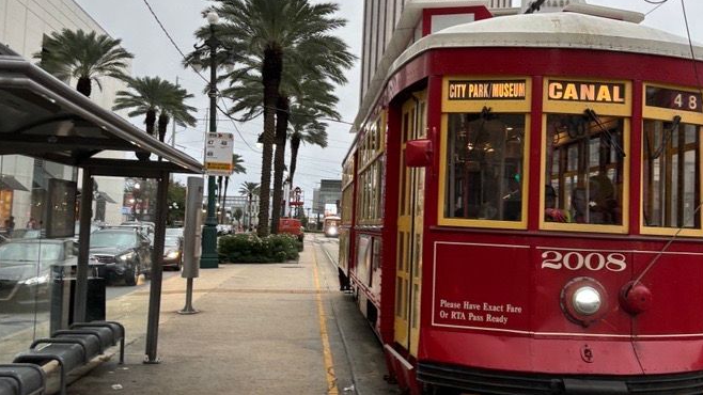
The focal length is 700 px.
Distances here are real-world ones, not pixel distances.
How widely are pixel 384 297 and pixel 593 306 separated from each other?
220 cm

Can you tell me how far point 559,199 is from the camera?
16.8ft

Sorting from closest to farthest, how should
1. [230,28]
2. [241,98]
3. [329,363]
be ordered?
1. [329,363]
2. [230,28]
3. [241,98]

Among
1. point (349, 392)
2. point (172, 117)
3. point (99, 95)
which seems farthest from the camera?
point (99, 95)

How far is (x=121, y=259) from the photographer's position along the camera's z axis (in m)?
16.8

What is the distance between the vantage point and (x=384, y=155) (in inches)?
277

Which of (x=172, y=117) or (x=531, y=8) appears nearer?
(x=531, y=8)

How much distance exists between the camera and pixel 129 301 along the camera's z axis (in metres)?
13.8

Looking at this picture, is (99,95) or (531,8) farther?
(99,95)

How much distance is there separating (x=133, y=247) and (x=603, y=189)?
14.5m

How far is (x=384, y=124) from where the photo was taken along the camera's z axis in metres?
7.02

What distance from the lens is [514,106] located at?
16.8ft

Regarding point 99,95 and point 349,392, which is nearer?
point 349,392

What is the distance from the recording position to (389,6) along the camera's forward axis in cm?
6022

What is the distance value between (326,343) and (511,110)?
5.48m

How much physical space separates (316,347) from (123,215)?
55.5m

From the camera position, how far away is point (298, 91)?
91.3 feet

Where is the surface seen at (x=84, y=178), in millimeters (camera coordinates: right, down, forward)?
(-2973, -209, 7905)

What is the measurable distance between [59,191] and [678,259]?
600cm

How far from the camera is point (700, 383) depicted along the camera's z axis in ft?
16.4

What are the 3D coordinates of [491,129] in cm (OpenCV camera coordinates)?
(104, -50, 517)

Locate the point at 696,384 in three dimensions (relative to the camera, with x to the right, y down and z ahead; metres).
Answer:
(2.48, 1.35, 4.99)

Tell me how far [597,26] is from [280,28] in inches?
779
